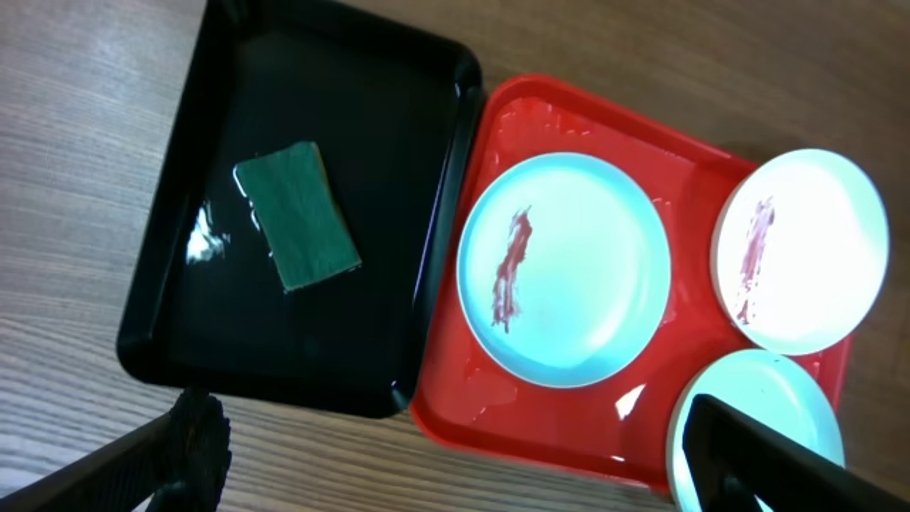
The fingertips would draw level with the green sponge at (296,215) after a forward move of 21.9 centimetres.
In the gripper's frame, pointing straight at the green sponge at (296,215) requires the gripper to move down.
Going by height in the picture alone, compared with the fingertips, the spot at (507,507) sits lower.
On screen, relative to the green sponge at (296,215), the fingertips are lower.
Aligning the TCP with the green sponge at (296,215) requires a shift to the left.
